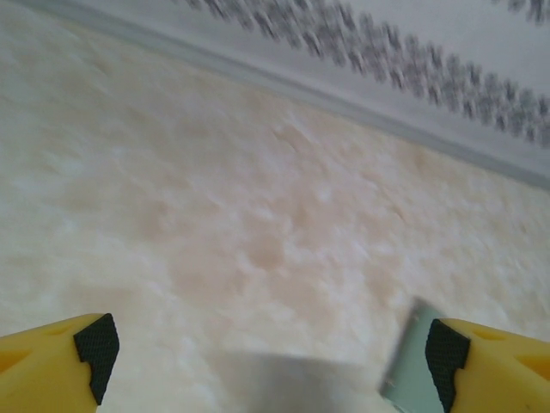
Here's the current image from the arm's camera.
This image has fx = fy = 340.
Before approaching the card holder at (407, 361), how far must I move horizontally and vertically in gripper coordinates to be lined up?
14.0 cm to the right, then 21.9 cm down
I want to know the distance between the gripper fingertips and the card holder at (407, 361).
31.1 cm
